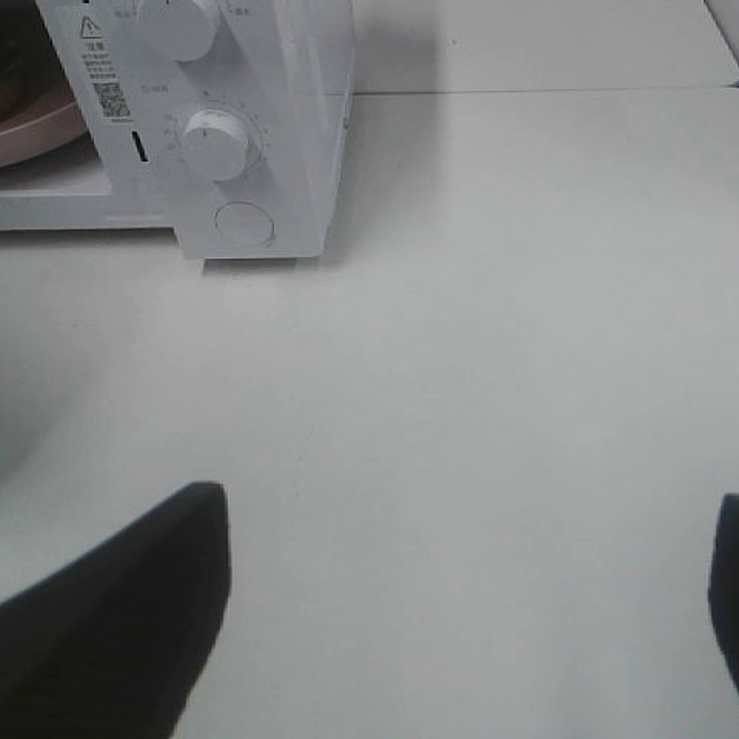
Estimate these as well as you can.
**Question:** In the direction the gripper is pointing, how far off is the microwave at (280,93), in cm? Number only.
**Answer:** 35.5

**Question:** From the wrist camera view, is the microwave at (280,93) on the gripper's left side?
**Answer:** yes

